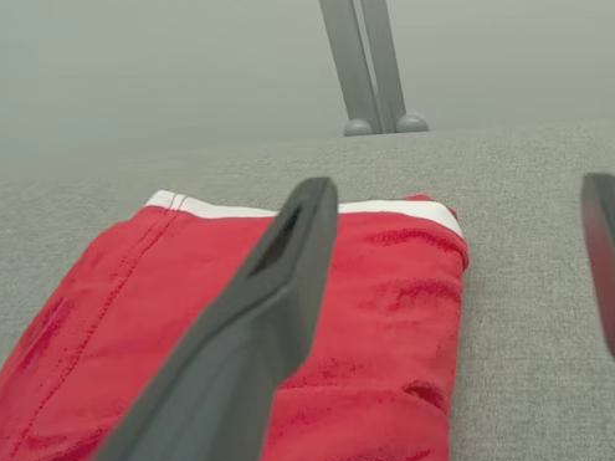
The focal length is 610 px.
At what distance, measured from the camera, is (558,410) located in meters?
0.227

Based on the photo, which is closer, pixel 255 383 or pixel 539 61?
pixel 255 383

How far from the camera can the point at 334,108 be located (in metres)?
0.786

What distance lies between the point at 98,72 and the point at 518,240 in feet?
2.326

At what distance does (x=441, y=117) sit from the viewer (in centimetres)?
74.6

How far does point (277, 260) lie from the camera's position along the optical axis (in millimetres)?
95

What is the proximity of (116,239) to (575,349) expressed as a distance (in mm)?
201

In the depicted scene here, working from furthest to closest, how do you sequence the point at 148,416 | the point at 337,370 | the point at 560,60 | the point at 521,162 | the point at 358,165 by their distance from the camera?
the point at 560,60 → the point at 358,165 → the point at 521,162 → the point at 337,370 → the point at 148,416

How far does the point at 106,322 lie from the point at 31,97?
2.511 ft

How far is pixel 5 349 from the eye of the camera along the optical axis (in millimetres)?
346

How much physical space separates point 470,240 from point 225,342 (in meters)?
0.253

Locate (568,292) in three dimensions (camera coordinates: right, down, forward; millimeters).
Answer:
(118, 30, 269)

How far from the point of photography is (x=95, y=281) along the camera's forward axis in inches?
10.87

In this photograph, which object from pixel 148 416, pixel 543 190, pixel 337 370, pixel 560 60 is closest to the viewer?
pixel 148 416

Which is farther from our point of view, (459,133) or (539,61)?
(539,61)

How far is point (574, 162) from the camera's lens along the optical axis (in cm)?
35.6

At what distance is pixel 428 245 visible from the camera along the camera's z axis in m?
0.266

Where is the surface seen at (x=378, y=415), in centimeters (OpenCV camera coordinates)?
(2.4, 5.9, 20.5)

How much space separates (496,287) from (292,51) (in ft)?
1.784

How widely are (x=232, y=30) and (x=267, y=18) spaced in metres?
0.050

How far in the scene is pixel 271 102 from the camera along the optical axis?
2.657 ft

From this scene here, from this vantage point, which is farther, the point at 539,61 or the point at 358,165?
the point at 539,61

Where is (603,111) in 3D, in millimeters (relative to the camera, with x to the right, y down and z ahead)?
(352, -139, 674)
